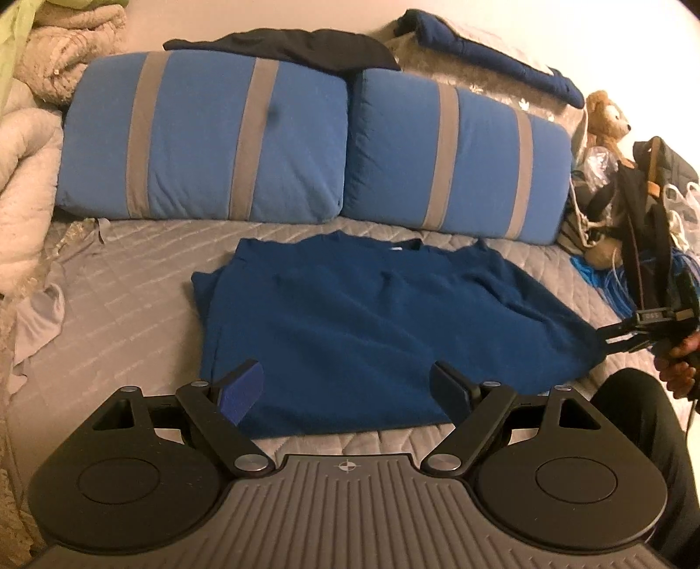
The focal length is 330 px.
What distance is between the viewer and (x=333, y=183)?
57.5 cm

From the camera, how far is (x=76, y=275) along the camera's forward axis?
1.211 ft

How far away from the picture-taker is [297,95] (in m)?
0.502

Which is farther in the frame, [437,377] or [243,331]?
[243,331]

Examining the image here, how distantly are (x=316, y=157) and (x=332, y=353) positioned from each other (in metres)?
0.384

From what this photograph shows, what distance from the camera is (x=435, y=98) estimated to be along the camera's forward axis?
1.810ft

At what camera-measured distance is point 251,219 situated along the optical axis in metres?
0.575

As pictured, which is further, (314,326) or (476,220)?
(476,220)

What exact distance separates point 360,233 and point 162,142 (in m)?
0.397

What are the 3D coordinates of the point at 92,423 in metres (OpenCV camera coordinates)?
(-0.071, 0.036, 0.064)

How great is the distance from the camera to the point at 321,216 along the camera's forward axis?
1.948ft

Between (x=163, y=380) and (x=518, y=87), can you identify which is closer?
(x=163, y=380)

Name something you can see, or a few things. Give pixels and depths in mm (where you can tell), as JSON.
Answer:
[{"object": "dark garment", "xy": [285, 47], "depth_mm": 474}, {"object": "grey quilted bed", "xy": [131, 298], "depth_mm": 366}, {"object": "dark blue shirt", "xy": [362, 324], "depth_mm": 360}, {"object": "teddy bear", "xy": [605, 117]}]

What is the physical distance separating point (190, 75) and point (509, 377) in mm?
663

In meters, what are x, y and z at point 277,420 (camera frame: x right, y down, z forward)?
(-0.057, 0.104, 0.246)

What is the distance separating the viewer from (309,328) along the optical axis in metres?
0.330

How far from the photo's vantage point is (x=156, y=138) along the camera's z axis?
1.425ft

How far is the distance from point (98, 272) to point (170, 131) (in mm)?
260
